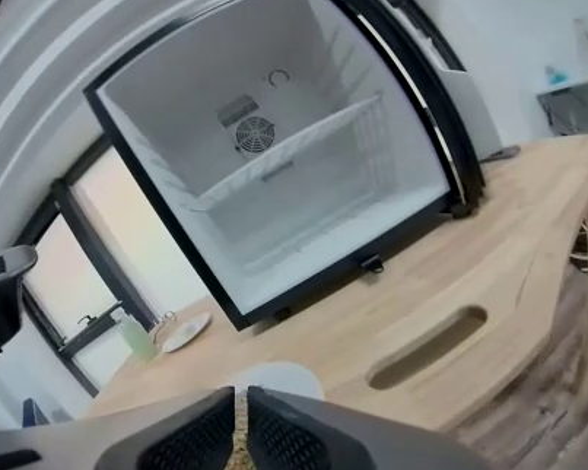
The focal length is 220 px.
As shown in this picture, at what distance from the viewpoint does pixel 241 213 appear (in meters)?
0.490

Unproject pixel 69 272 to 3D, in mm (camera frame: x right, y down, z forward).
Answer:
(-1396, 170, 930)

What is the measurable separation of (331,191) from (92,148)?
130.9cm

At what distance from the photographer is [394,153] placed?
15.90 inches

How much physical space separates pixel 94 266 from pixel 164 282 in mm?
433

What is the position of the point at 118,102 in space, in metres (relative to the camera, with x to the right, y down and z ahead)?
(-0.257, -0.226, 0.265)

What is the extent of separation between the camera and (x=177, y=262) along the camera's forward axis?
3.541 feet

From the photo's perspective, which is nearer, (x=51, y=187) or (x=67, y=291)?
(x=51, y=187)

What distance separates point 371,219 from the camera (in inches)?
14.86

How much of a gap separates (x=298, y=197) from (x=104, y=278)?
117.3cm

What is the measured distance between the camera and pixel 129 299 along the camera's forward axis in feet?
3.160

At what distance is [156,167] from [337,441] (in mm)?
354

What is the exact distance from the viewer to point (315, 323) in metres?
0.280

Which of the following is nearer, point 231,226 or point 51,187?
point 231,226

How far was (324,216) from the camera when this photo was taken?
52.1 centimetres

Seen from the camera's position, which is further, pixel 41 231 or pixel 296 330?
pixel 41 231

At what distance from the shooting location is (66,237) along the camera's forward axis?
91.0 centimetres
